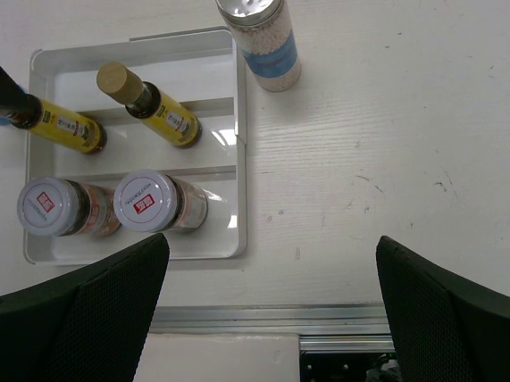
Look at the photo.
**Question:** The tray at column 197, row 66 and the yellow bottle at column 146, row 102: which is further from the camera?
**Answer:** tray

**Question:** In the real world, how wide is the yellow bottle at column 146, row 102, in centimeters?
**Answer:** 3.3

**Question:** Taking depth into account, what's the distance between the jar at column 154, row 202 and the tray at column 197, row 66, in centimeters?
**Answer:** 20.6

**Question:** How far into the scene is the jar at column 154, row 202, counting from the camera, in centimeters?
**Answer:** 33.0

